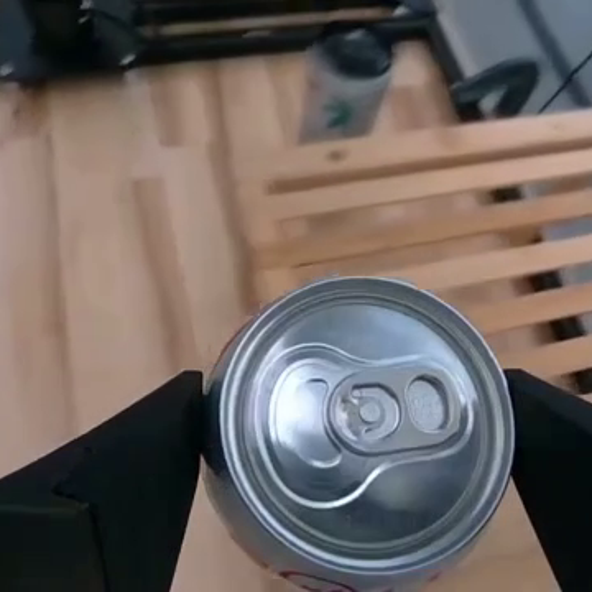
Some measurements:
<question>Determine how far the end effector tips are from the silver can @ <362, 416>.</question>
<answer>15 mm.</answer>
